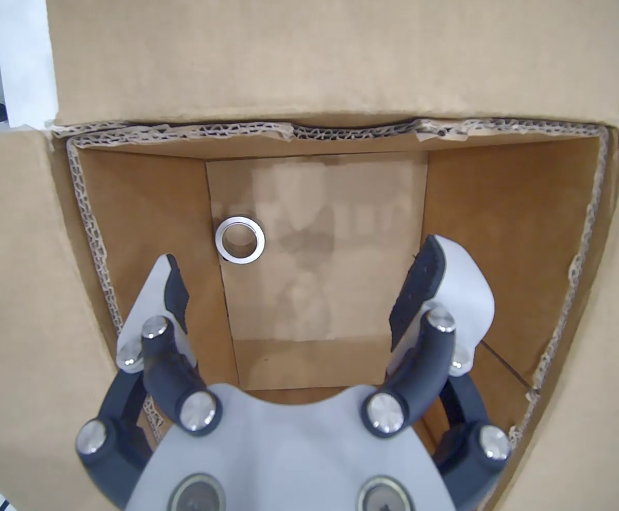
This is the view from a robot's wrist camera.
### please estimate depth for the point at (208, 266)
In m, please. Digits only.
0.229

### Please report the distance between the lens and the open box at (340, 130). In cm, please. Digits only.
10.1

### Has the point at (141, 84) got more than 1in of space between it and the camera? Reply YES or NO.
YES

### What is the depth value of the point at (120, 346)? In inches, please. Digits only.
3.2

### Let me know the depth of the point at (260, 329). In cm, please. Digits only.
29.4

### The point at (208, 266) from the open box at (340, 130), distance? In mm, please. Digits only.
180

